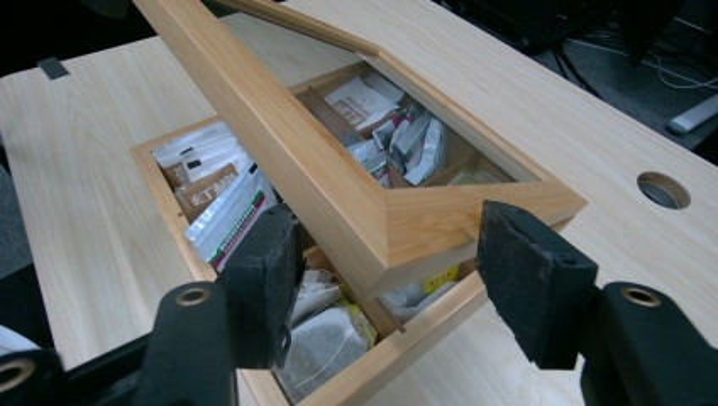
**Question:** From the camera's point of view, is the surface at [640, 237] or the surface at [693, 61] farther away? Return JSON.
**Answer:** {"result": "surface at [693, 61]"}

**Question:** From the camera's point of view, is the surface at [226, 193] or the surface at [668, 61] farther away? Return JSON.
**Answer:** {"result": "surface at [668, 61]"}

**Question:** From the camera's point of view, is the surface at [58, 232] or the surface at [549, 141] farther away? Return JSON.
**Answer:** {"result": "surface at [549, 141]"}

